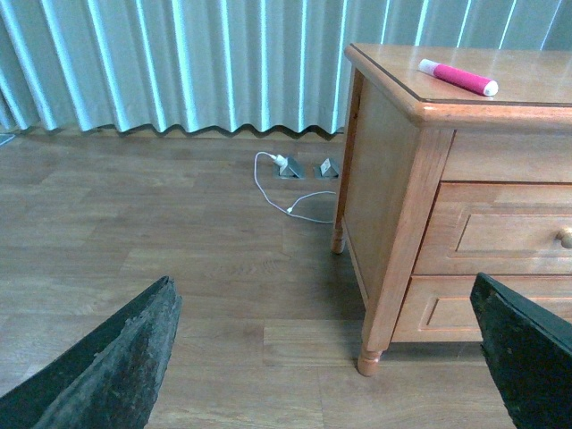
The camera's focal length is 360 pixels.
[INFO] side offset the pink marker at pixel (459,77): Right: 7.7 inches.
